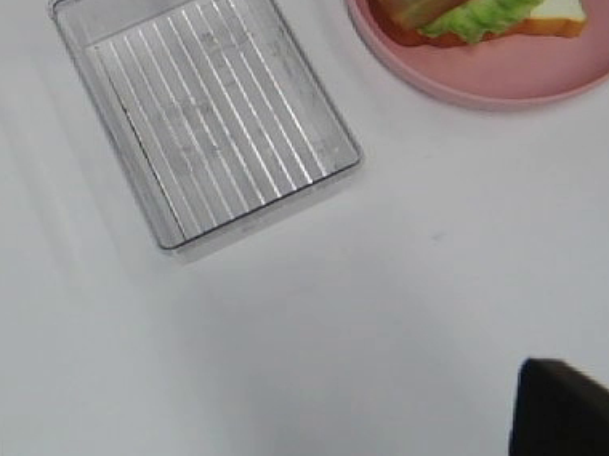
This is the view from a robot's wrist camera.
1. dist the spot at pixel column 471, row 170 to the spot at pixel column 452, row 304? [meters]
0.089 meters.
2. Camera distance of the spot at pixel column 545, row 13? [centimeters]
51.9 centimeters.
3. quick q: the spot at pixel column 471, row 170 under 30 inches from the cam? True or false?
True.
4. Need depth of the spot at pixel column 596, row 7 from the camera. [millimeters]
542 millimeters.
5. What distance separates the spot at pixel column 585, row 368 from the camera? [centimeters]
47.7 centimeters.
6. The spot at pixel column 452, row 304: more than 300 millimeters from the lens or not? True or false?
True.
